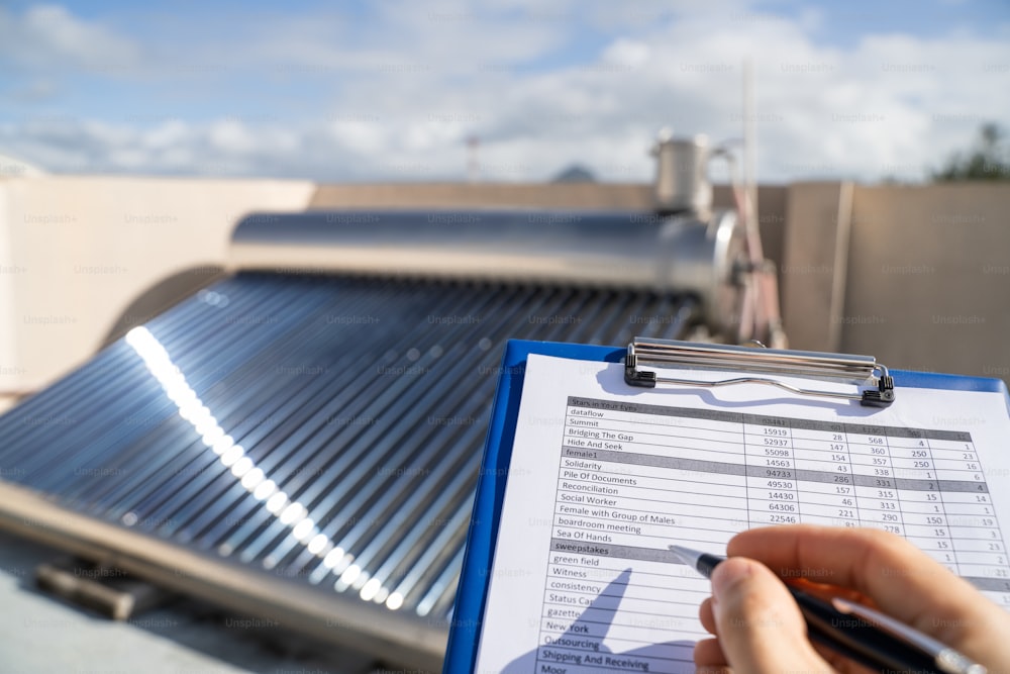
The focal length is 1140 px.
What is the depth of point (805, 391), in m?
0.495
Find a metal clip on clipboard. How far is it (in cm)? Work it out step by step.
Pixel: (760, 366)
Edges: (626, 358), (893, 380)
Span in pixels = sqrt((893 - 626)^2 + (380 - 358)^2) = 268 px
Physical span: about 11.8 cm
Depth = focal length * physical span / span in pixels = 1140 * 11.8 / 268 = 50.2 cm
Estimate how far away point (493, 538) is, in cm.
46.6
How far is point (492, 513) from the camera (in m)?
0.470
